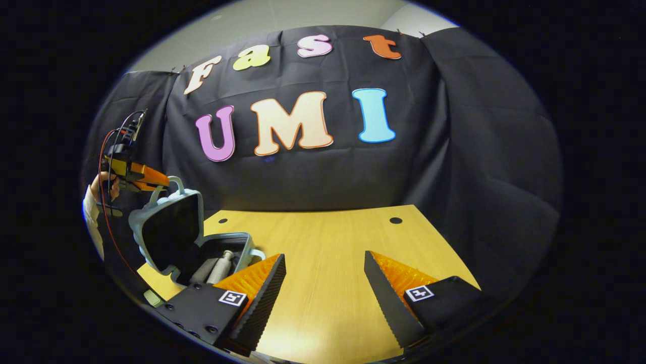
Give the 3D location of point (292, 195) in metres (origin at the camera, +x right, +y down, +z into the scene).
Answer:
(-0.152, 0.051, 0.790)

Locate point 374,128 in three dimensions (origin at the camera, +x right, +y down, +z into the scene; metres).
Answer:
(0.235, -0.299, 0.663)

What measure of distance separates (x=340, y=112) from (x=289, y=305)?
819 millimetres

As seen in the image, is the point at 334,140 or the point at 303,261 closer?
the point at 303,261

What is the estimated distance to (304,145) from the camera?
70.0 centimetres

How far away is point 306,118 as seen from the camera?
670 millimetres

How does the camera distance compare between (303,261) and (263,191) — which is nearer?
(303,261)

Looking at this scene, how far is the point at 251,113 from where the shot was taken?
661 mm

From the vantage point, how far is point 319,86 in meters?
0.636

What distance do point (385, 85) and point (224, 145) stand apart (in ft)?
2.894

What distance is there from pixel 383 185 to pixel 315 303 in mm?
632

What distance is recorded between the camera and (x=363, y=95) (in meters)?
0.628

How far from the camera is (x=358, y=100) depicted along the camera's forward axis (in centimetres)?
63.7

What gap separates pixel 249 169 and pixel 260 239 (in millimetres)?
396

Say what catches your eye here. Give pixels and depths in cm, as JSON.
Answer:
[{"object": "suitcase", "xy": [197, 237], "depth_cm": 41.5}, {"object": "table", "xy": [328, 263], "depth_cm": 44.2}]

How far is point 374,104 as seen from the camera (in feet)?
2.082

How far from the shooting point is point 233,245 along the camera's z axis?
48.4 cm

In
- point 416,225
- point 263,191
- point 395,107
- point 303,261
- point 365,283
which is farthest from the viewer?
point 263,191
